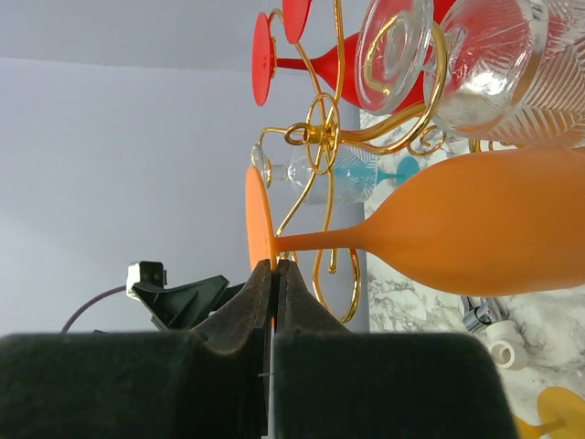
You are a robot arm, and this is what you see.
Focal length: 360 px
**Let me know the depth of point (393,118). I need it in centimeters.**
26.1 centimeters

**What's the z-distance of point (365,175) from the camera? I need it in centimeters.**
34.8 centimeters

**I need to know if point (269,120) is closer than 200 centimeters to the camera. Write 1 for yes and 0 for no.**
1

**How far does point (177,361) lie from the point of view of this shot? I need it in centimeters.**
3.5 centimeters

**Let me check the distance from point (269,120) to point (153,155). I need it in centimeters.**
27.9 centimeters

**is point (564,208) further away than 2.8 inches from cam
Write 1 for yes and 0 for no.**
1

